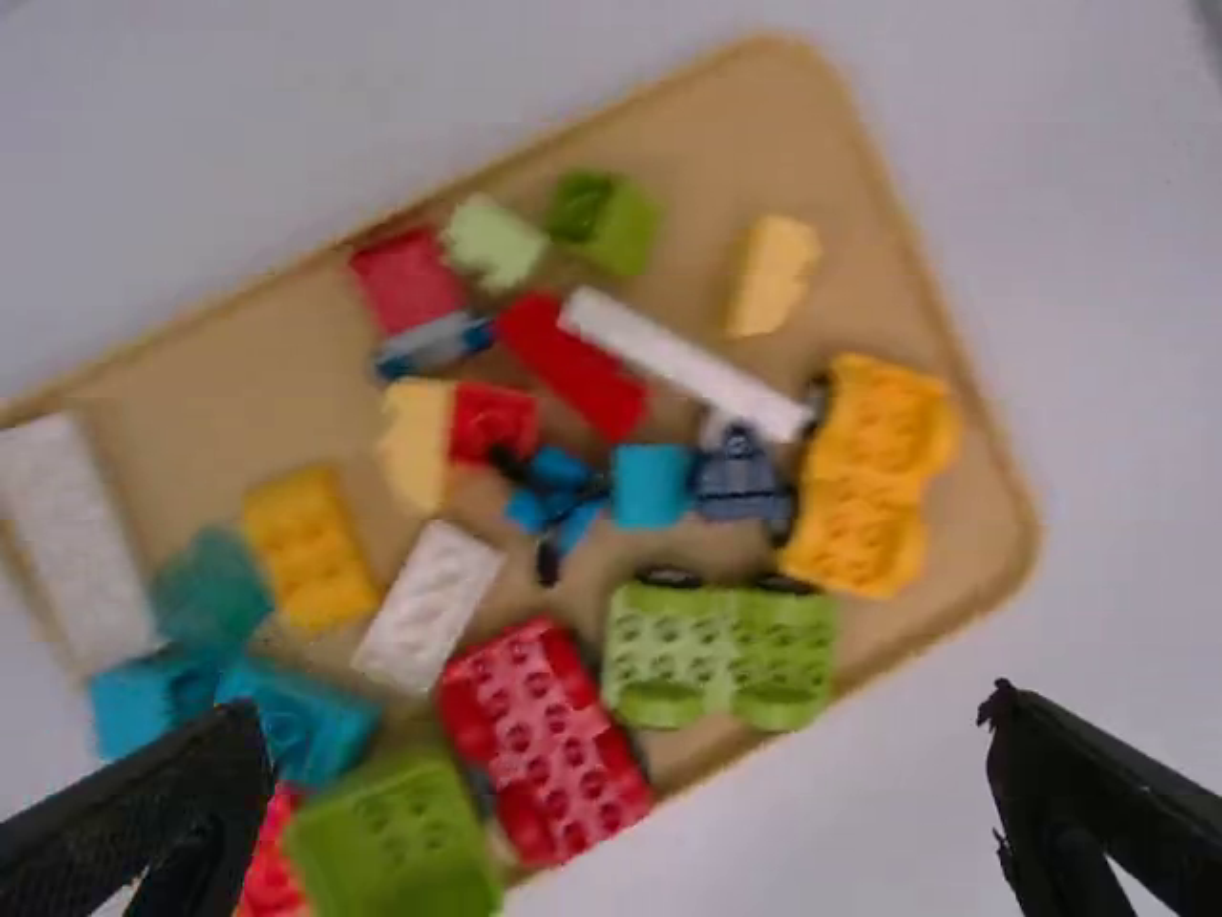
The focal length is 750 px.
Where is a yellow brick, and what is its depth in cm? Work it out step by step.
Position in the image: (308, 551)
Opposite edges: (280, 478), (342, 626)
Size in pixels = sqrt((342 - 280)^2 + (626 - 478)^2) = 160 px
Actual size ≈ 6.4 cm
Distance from the camera = focal length * actual size / size in pixels = 750 * 6.4 / 160 = 30.0 cm
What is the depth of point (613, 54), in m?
0.313
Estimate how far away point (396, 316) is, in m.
0.286
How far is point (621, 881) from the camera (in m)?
0.334
